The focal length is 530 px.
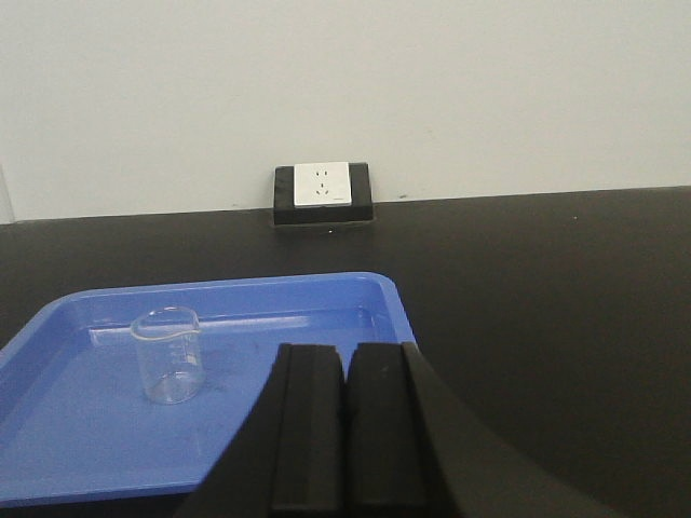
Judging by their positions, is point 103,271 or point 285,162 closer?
point 103,271

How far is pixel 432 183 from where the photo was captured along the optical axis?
0.864m

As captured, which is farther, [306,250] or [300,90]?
[300,90]

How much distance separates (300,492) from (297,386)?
26 mm

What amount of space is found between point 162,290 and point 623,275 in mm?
484

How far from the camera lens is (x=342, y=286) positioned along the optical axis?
0.532m

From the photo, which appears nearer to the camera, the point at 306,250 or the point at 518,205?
the point at 306,250

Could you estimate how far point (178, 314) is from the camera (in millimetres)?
416

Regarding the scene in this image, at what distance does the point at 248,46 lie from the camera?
0.782m

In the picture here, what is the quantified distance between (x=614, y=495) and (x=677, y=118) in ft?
2.397

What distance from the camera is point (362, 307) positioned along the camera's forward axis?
1.753ft

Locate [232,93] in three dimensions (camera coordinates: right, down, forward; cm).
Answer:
(-16.9, -22.4, 80.3)

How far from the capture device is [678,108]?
84.0cm

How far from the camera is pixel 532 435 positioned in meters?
0.363

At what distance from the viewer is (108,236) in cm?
77.8

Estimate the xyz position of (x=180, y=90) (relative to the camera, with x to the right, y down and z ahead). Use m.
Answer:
(-0.245, -0.227, 0.799)

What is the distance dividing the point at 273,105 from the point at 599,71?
49.5 centimetres
